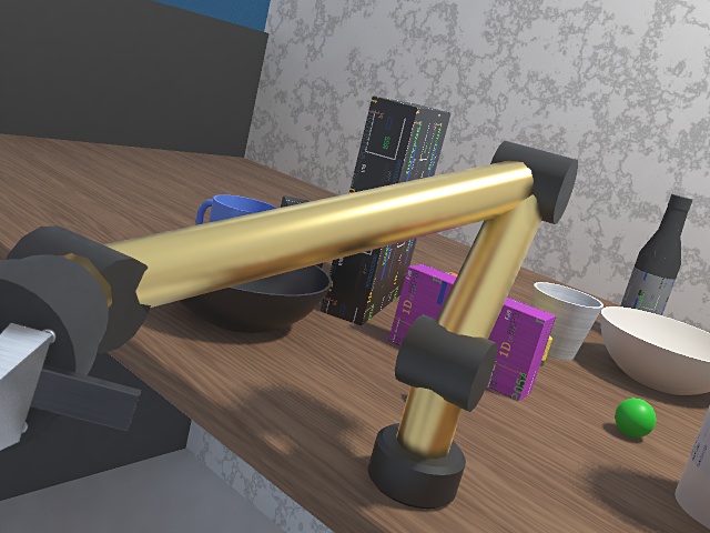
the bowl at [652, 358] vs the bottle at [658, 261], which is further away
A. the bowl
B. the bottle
B.
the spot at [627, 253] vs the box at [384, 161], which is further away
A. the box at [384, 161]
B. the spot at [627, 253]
B.
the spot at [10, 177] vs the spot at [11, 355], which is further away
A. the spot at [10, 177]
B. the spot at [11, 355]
A.
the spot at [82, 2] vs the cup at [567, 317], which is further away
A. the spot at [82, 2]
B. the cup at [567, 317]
A.
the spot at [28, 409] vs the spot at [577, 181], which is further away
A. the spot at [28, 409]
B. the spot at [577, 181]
B.
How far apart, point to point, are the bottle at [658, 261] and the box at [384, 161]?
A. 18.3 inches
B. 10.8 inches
A.
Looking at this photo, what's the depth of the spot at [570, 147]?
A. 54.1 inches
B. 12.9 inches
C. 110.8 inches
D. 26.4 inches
A.
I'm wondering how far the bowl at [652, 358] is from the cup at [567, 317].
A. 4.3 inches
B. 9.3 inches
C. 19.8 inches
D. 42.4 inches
A.
